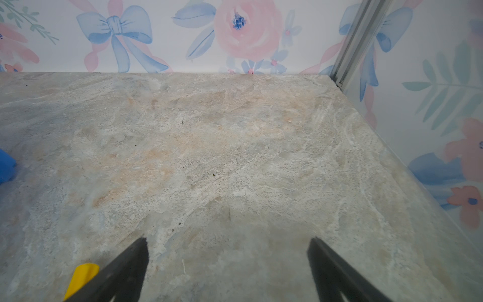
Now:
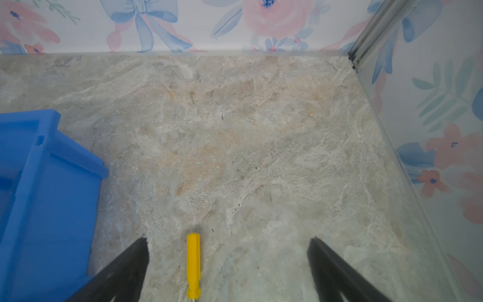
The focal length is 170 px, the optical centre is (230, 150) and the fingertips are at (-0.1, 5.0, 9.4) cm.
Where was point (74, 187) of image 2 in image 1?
out of view
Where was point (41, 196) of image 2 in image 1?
out of view
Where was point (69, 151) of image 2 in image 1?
out of view
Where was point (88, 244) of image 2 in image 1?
out of view
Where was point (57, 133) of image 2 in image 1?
out of view
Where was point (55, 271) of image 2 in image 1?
out of view
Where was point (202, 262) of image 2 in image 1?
out of view
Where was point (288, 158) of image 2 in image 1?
[258, 165]
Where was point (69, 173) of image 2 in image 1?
out of view
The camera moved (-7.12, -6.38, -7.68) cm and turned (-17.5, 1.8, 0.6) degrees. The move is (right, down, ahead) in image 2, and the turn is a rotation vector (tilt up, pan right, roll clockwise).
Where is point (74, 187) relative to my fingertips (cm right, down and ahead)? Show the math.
In image 1: out of view, so can't triangulate
Depth by eye ≈ 20.9 cm
Right of the camera ≈ -19.1 cm
Down from the camera ≈ 4.3 cm
From the fingertips = (right, down, depth) − fingertips = (-19.1, 4.3, 20.9) − (-0.1, 5.0, 9.4) = (-19.0, -0.7, 11.5) cm
Would the fingertips close on that exact spot? no
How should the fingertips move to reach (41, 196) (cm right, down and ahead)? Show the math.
In image 1: out of view, so can't triangulate
Depth by eye ≈ 16.5 cm
Right of the camera ≈ -18.4 cm
Down from the camera ≈ 4.2 cm
From the fingertips = (right, down, depth) − fingertips = (-18.4, 4.2, 16.5) − (-0.1, 5.0, 9.4) = (-18.3, -0.8, 7.1) cm
Would the fingertips close on that exact spot? no
